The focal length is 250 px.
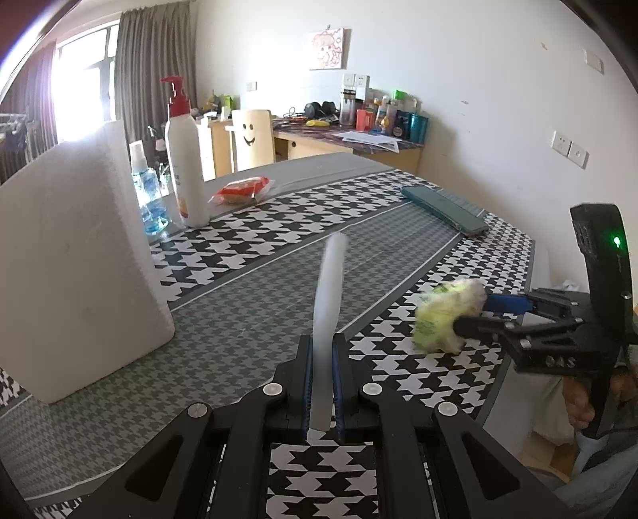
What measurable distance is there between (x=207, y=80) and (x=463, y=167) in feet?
9.948

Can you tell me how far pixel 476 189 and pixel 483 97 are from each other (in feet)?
1.499

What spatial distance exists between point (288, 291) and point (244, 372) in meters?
0.083

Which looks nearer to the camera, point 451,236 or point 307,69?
point 451,236

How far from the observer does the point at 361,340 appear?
0.180 m

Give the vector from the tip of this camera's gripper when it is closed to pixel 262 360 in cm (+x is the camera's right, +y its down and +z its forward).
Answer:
(-4.0, 2.2, 3.1)

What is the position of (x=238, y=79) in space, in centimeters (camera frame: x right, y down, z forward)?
(-79.1, -190.4, 168.8)

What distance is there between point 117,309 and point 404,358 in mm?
202

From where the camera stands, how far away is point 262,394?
0.242 feet

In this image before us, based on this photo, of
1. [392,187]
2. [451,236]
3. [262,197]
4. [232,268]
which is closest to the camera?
[232,268]

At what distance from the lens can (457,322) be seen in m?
0.160

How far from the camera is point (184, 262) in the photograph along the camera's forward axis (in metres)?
0.233

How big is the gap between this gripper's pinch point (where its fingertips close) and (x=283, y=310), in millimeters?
73

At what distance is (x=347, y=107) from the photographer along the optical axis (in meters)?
1.016

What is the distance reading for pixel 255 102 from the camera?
170.5 centimetres

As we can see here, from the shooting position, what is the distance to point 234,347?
0.167 metres

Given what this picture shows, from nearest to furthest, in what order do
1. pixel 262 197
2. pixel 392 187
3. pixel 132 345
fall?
pixel 132 345, pixel 262 197, pixel 392 187

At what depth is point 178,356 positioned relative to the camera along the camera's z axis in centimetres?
15.5

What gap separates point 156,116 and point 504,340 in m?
3.802

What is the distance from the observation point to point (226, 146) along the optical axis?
1477 mm

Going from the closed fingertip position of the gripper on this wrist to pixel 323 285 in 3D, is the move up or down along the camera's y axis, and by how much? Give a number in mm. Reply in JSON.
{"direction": "up", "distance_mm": 31}

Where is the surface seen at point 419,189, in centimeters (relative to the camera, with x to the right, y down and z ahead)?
(18.1, -16.2, 40.6)

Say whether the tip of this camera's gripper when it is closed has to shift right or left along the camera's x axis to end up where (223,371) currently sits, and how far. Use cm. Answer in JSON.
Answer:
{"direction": "left", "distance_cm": 6.7}

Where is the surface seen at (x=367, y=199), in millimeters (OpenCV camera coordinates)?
(74, -125, 373)

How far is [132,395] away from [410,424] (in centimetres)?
17.8

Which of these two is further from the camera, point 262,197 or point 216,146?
point 216,146

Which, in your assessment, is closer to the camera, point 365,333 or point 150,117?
point 365,333
